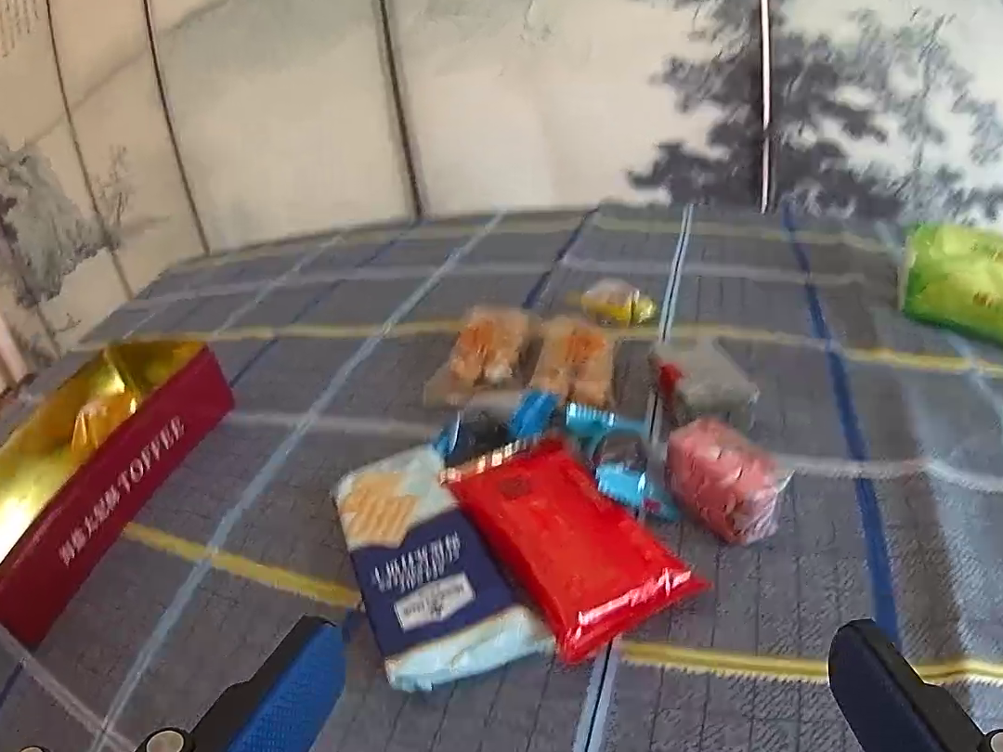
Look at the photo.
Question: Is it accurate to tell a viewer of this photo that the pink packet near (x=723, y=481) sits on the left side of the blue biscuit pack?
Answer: No

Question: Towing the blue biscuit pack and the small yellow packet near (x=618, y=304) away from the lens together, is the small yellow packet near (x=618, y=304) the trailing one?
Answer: No

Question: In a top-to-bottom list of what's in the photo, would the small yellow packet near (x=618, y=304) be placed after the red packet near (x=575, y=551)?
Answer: No

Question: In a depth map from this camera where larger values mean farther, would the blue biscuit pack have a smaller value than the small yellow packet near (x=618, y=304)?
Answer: Yes

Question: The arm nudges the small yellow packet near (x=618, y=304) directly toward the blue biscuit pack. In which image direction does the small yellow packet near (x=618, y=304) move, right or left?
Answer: Left

